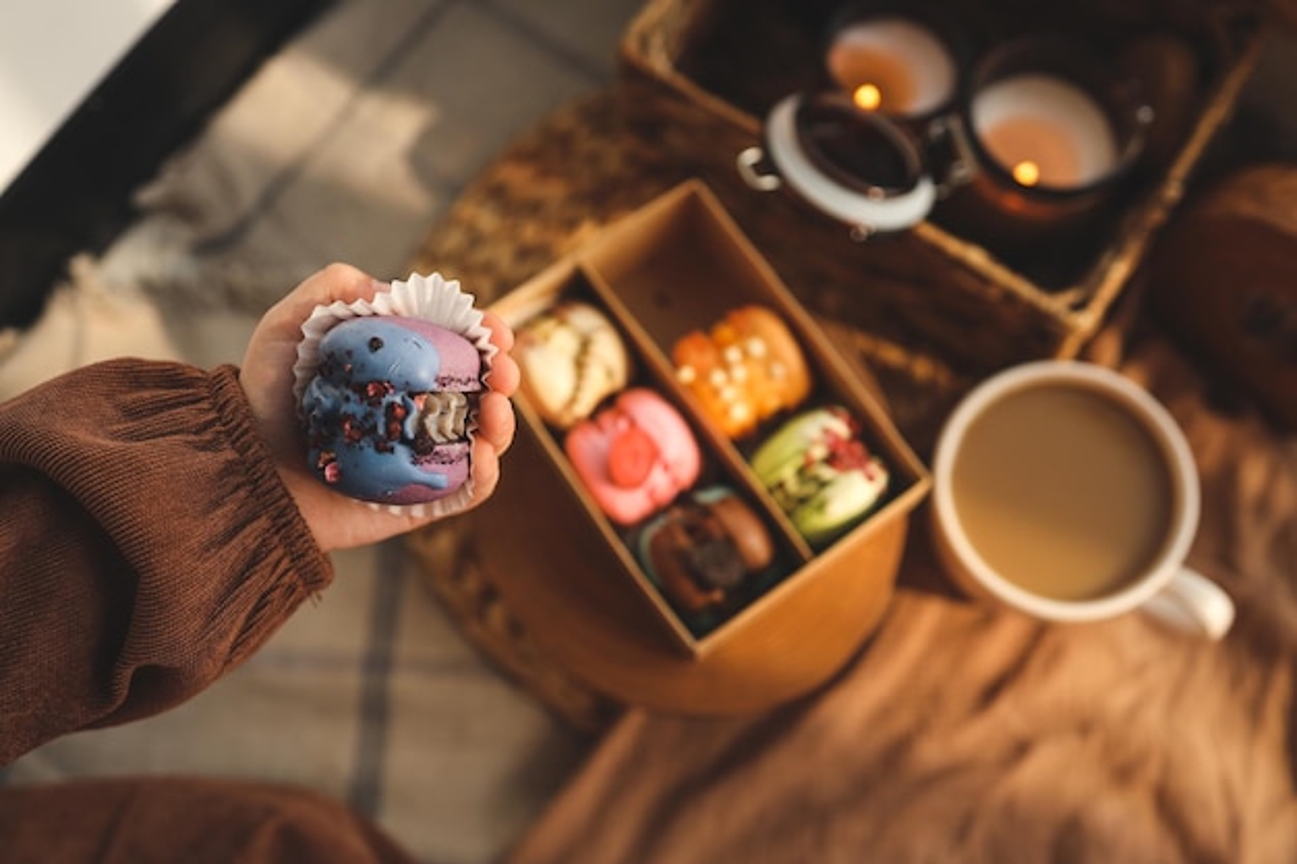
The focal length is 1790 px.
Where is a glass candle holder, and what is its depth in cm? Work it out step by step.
Pixel: (1045, 139)
Edges: (987, 239), (1094, 54)
Size in the image = √((1094 - 987)² + (239 - 54)²) = 214 px
Real size ≈ 8.0 cm
Depth = focal length × real size / size in the image = 1790 × 8.0 / 214 = 66.9 cm
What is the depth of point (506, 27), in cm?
79.5
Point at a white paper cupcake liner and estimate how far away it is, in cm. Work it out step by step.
Pixel: (405, 305)
Edges: (392, 280), (440, 514)
Size in the image = √((440 - 392)² + (514 - 280)²) = 239 px
Real size ≈ 6.9 cm
Depth = focal length × real size / size in the image = 1790 × 6.9 / 239 = 51.7 cm
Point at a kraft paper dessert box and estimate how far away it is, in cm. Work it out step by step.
Pixel: (651, 313)
Edges: (610, 226), (763, 637)
Size in the image = √((763 - 610)² + (637 - 226)²) = 439 px
Real size ≈ 15.5 cm
Depth = focal length × real size / size in the image = 1790 × 15.5 / 439 = 63.2 cm
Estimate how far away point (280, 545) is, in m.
0.52
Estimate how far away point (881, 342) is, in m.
0.71
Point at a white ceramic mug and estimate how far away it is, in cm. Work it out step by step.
Pixel: (1072, 500)
Edges: (954, 411), (1231, 620)
Size in the image = √((1231 - 954)² + (620 - 411)²) = 347 px
Real size ≈ 12.4 cm
Depth = focal length × real size / size in the image = 1790 × 12.4 / 347 = 64.0 cm
